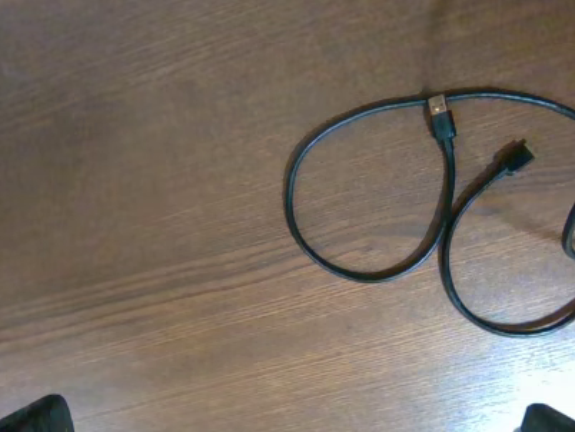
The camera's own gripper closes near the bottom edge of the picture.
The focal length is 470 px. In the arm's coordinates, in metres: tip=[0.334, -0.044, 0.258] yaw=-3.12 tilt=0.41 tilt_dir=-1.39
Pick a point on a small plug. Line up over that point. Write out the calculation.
Small plug: at (441, 116)
Spot straight below the gripper: (324, 290)
Offset right in the image ≈ 0.085 m
Offset up in the image ≈ 0.130 m
Image right, in the arm's axes = (cos(yaw), sin(yaw)) = (cos(-3.12), sin(-3.12)) = (-1.000, -0.022)
Image up, in the arm's axes = (-sin(yaw), cos(yaw)) = (0.022, -1.000)
Move = offset right × image right + offset up × image up = 0.085 × (-1.000, -0.022) + 0.130 × (0.022, -1.000) = (-0.082, -0.132) m
Target = tip + move = (0.334, -0.044) + (-0.082, -0.132) = (0.252, -0.176) m
Length of the move = √((-0.082)² + (-0.132)²) = 0.155 m
Lined up before the move (within 0.02 m)? 0.155 ≥ 0.02, so no
